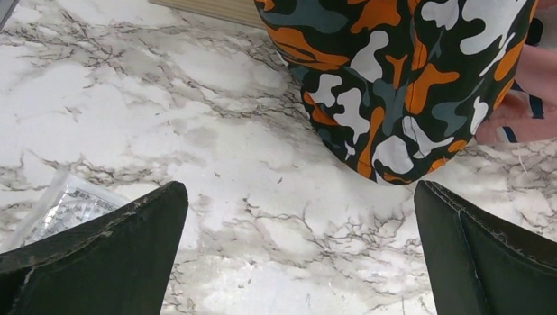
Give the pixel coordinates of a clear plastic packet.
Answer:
[62,208]

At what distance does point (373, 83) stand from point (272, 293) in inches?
7.27

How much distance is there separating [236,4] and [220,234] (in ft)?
0.753

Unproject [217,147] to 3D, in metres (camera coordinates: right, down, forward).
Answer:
(-0.054, -0.010, 0.362)

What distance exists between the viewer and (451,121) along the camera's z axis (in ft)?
0.622

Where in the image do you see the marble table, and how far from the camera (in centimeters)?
[206,127], 36.9 centimeters

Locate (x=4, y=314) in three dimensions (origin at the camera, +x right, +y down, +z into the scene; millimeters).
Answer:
(-43, 25, 68)

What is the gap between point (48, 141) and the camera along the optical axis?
1.138 ft

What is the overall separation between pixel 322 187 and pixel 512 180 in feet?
0.678

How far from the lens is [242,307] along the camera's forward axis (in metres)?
0.312

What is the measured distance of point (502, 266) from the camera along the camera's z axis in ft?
0.253

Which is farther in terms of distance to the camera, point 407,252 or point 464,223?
point 407,252

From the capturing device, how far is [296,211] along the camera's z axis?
1.137 feet

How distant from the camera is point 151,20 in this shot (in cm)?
40.9

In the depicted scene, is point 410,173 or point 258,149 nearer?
point 410,173

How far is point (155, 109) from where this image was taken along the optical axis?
37.0 centimetres

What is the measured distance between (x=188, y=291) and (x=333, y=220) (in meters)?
0.131

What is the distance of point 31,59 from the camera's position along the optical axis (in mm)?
375
